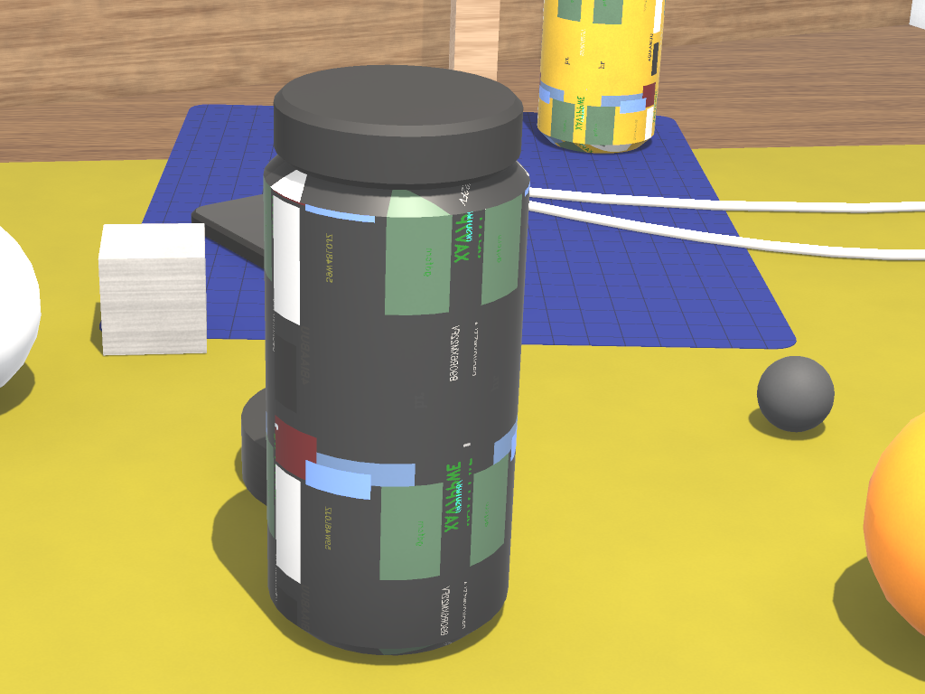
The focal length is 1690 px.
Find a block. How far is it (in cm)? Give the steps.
Location: (153, 288)
Endpoints: (151, 224), (154, 353)
Apparent span = sqrt((154 - 151)^2 + (353 - 224)^2) = 129 px
True span ≈ 4.9 cm
Distance from the camera = focal length * true span / apparent span = 1690 * 4.9 / 129 = 64.2 cm
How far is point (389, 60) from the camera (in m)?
4.639
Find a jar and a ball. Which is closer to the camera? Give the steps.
Jar: pixel (393, 352), depth ≈ 39.4 cm
Ball: pixel (795, 393), depth ≈ 54.8 cm
Comparison: 39.4 < 54.8
Closer: jar
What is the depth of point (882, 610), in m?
0.462
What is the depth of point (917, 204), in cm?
78.0
